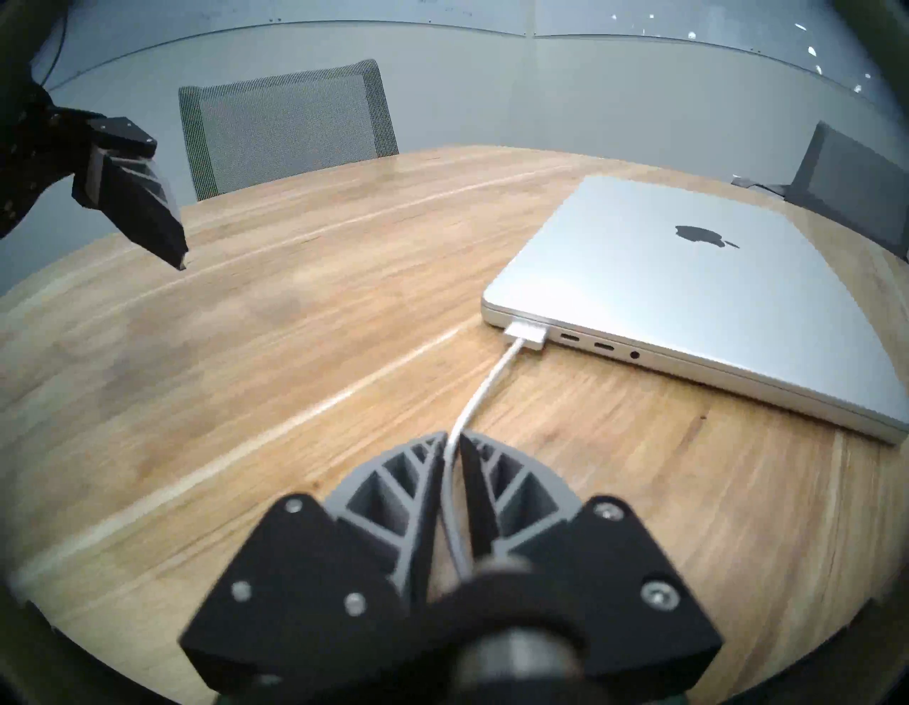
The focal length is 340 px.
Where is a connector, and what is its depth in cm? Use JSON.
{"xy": [531, 331], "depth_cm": 15.1}
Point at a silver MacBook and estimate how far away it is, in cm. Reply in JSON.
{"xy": [702, 287], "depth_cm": 16.9}
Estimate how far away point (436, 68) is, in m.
1.76
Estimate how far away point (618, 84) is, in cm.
181.6
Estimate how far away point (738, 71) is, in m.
1.32
